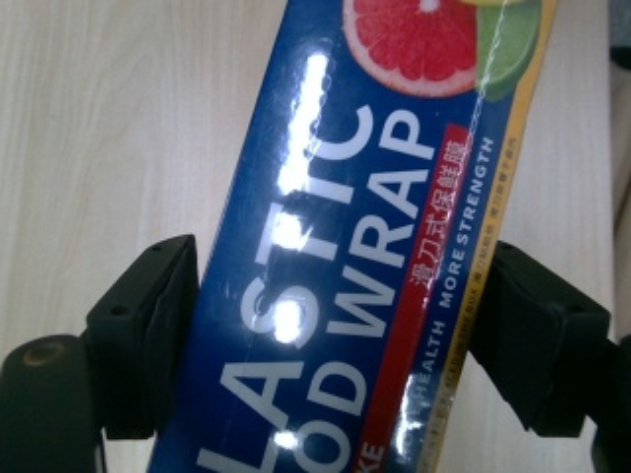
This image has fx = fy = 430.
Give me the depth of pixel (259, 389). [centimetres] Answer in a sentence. That's 7.0 centimeters.
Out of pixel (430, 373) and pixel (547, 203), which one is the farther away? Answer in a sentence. Pixel (547, 203) is the farther one.
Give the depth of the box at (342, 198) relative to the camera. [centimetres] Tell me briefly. 7.9 centimeters, roughly.
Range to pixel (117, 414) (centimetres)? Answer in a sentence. I'd say 6.6 centimeters.
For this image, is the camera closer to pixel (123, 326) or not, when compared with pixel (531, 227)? Yes.
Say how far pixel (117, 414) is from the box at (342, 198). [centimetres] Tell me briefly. Straight line: 5.2 centimeters.
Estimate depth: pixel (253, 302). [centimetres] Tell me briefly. 7.0 centimeters, roughly.
